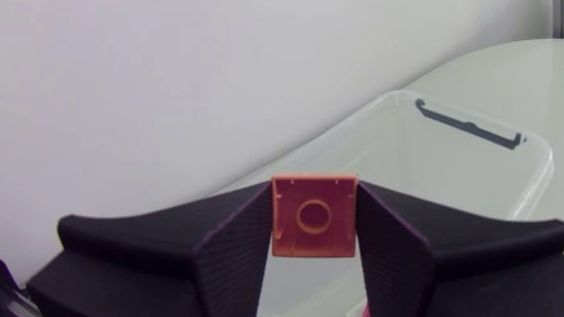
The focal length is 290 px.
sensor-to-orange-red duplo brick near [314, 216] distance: 4.2 in
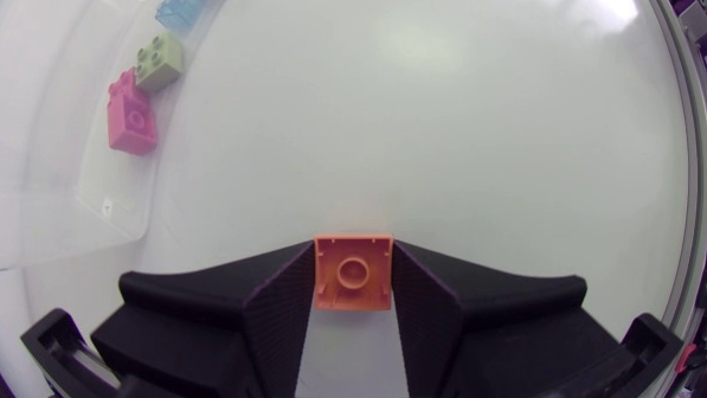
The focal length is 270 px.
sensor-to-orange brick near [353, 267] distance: 4.2 in
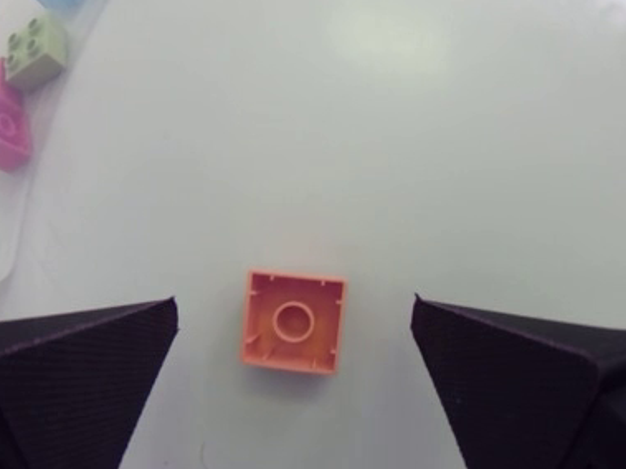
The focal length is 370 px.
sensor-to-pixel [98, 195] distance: 5.8 in
